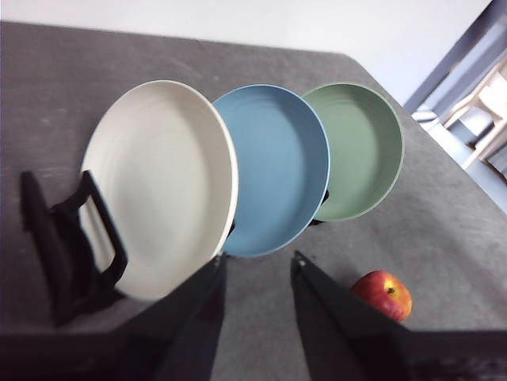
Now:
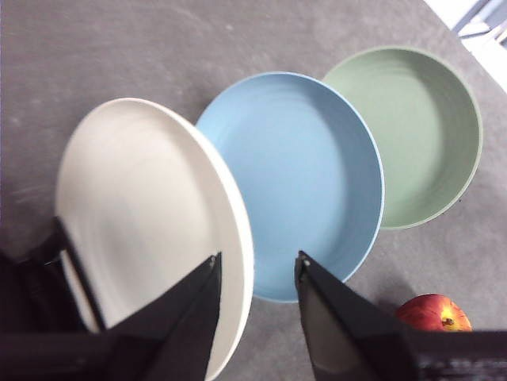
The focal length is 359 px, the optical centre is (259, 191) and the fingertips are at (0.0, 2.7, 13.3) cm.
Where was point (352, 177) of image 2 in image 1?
[309, 162]
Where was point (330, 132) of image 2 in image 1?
[295, 131]
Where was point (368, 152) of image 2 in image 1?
[322, 145]
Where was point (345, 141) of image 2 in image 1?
[305, 136]
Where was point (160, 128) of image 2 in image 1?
[177, 107]
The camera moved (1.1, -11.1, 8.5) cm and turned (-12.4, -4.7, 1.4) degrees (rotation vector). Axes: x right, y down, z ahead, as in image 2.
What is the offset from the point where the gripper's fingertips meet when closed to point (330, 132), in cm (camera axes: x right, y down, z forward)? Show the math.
Same point in image 1: (295, 131)
Lens distortion: small
Without the rotation = (295, 131) rotated by (12.4, 4.7, -1.4) degrees = (326, 44)
Shift in y = 44 - 132 = -88 px
Pixels from centre = 44 - 191 = -147 px
Depth = (focal length * move down - pixels from centre * move ahead) / shift = (359 * (-11.1) - (-147) * 8.5) / (-88) = (-3984.9 - (-1249.5)) / (-88) = -2735.4 / (-88) = 31.1 cm
Right of the camera = (x - centre x) * depth / focal length = (330 - 259) * 31.1 / 359 = 6.2 cm
Down from the camera = (y - centre y) * depth / focal length = (132 - 191) * 31.1 / 359 = -5.1 cm
Offset = (right, down, depth) - fingertips = (6.2, -5.1, 31.1) - (0.0, 2.7, 13.3) = (6.2, -7.8, 17.8) cm
Between the fingers? no
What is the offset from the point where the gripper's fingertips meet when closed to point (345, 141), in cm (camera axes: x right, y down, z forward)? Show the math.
Same point in image 1: (305, 136)
Lens distortion: small
Without the rotation = (305, 136) rotated by (12.4, 4.7, -1.4) degrees = (337, 49)
Shift in y = 49 - 141 = -92 px
Pixels from centre = 49 - 191 = -142 px
Depth = (focal length * move down - pixels from centre * move ahead) / shift = (359 * (-11.1) - (-142) * 8.5) / (-92) = (-3984.9 - (-1207)) / (-92) = -2777.9 / (-92) = 30.2 cm
Right of the camera = (x - centre x) * depth / focal length = (345 - 259) * 30.2 / 359 = 7.2 cm
Down from the camera = (y - centre y) * depth / focal length = (141 - 191) * 30.2 / 359 = -4.2 cm
Offset = (right, down, depth) - fingertips = (7.2, -4.2, 30.2) - (0.0, 2.7, 13.3) = (7.2, -6.9, 16.9) cm
Between the fingers? no
